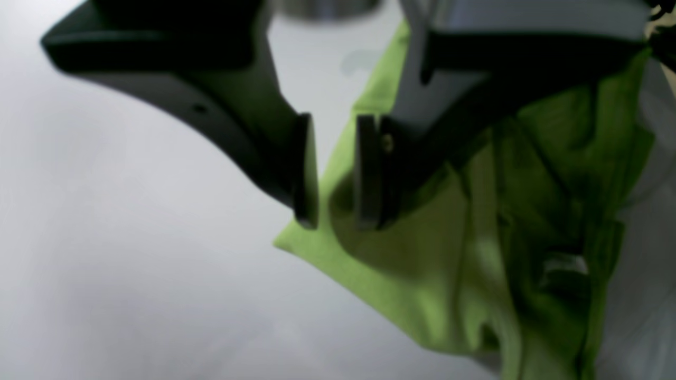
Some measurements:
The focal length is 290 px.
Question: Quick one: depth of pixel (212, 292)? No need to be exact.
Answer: 198 mm

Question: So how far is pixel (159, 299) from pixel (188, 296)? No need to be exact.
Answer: 21 mm

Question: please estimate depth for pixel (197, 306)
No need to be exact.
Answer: 199 mm

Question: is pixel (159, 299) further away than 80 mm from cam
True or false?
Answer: true

